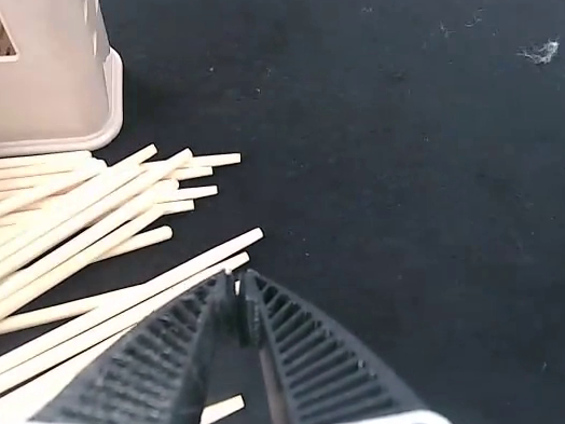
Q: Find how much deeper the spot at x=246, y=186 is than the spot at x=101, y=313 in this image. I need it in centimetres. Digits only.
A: 3.9
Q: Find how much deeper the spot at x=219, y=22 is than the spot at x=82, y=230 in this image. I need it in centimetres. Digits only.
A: 6.9
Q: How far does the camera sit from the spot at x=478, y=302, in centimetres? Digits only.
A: 20.3
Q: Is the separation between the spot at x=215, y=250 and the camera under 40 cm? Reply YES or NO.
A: YES
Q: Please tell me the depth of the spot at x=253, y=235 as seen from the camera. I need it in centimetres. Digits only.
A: 20.5
